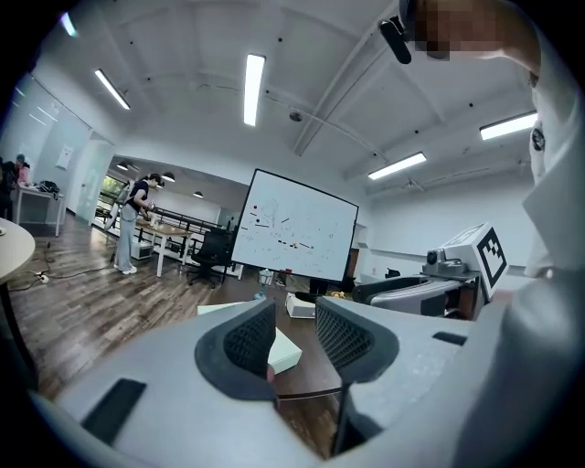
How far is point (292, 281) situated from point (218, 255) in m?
2.04

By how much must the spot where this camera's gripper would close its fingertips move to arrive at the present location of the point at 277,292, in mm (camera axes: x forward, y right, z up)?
(817, -134, -388)

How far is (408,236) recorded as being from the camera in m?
2.85

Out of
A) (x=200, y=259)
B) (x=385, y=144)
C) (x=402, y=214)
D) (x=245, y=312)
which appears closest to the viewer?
(x=245, y=312)

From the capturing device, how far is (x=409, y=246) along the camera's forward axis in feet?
9.06

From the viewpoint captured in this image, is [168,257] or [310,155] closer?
[168,257]

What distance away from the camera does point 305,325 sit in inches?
22.97

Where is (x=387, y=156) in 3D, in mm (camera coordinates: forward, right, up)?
(2555, 2080, 1689)

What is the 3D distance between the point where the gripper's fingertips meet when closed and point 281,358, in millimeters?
343

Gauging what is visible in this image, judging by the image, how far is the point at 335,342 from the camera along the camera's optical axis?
0.07 metres

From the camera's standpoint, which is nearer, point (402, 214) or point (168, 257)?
point (168, 257)

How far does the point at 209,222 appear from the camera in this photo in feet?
12.78

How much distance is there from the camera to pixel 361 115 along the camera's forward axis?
6.087 ft

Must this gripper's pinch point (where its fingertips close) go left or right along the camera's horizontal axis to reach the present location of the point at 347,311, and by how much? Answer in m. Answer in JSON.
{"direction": "right", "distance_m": 0.021}

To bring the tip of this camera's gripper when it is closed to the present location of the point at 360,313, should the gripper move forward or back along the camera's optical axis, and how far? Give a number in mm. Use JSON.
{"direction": "back", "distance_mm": 52}

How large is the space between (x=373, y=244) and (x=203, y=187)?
18.024 feet

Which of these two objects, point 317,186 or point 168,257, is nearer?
point 168,257

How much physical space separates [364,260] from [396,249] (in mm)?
1131

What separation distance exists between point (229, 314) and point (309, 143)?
350.1 centimetres

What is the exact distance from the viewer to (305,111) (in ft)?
7.03

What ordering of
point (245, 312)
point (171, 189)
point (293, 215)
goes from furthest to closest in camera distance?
point (171, 189) > point (293, 215) > point (245, 312)

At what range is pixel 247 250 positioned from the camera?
1185 millimetres

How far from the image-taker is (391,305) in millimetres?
90

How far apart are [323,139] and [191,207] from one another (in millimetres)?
4246

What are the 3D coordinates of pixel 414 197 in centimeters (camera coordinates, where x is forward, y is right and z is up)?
(282.5, 305.4, 85.4)

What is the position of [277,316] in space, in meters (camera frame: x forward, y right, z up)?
(0.614, -0.088, -0.424)

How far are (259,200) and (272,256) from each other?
1.735 feet
